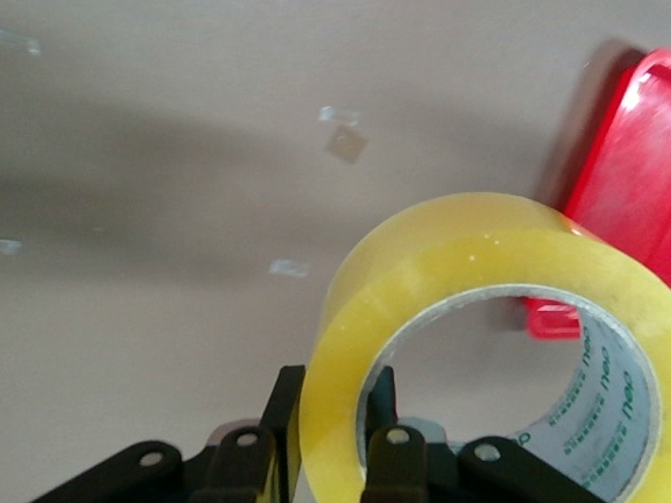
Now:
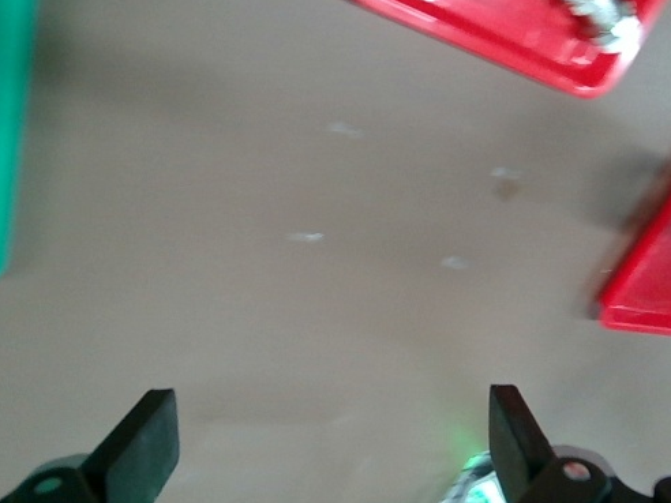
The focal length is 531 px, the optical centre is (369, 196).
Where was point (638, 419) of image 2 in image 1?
hidden
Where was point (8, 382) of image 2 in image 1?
out of view
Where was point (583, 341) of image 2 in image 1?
[510, 362]
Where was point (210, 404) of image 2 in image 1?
out of view
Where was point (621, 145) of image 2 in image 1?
[507, 70]
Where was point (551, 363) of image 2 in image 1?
[474, 398]
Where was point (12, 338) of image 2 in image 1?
out of view
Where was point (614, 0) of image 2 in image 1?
out of view
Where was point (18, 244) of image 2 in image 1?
out of view
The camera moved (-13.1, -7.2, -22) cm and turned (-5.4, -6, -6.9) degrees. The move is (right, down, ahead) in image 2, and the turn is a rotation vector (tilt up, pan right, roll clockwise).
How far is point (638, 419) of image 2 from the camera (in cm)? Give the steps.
Same point in image 1: hidden, so can't triangulate
Depth ≈ 106.6 cm
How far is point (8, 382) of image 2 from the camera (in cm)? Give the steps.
Same point in image 1: out of view, so can't triangulate
Depth ≈ 54.4 cm
